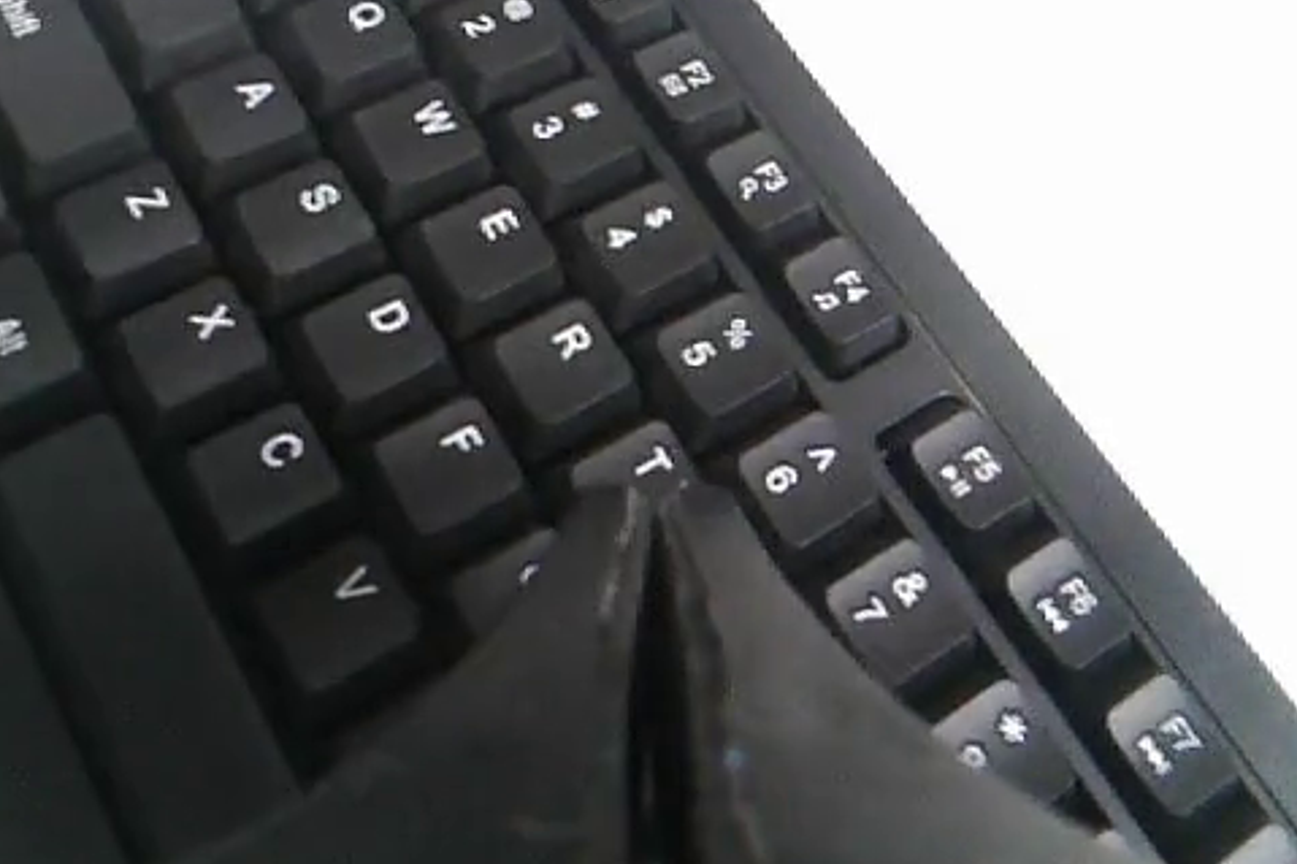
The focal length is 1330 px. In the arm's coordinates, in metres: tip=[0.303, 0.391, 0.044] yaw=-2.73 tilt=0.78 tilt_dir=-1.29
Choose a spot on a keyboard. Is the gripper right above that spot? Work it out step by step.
Keyboard: pixel (296, 199)
Going straight down, the gripper lands at: (600, 702)
Error right in the picture ≈ -0.041 m
Error up in the picture ≈ 0.061 m
Picture right, in the arm's axes = (cos(yaw), sin(yaw)) = (cos(-2.73), sin(-2.73)) = (-0.916, -0.400)
Picture up, in the arm's axes = (-sin(yaw), cos(yaw)) = (0.400, -0.916)
Move = error right × picture right + error up × picture up = -0.041 × (-0.916, -0.400) + 0.061 × (0.400, -0.916) = (0.062, -0.039) m
Goal = tip + move = (0.303, 0.391) + (0.062, -0.039) = (0.365, 0.352) m
Length of the move = √(0.062² + (-0.039)²) = 0.073 m
Lined up (within 0.02 m)? 0.073 ≥ 0.02, so no
